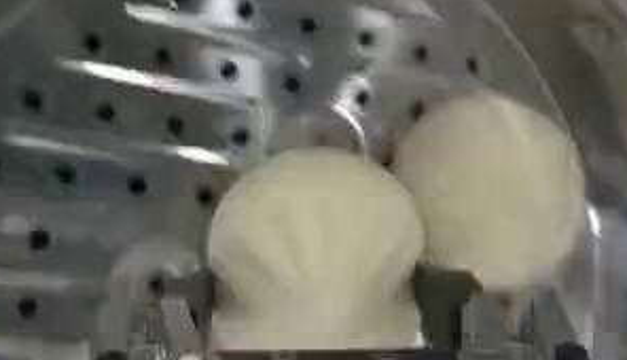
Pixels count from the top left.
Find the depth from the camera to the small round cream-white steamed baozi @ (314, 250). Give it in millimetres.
196 millimetres
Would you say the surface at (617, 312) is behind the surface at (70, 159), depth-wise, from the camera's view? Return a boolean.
true
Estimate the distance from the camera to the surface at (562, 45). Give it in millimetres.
258 millimetres
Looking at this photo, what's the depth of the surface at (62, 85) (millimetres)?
225 millimetres
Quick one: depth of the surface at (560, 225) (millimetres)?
242 millimetres
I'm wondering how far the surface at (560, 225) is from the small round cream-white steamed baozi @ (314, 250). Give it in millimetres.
97 millimetres
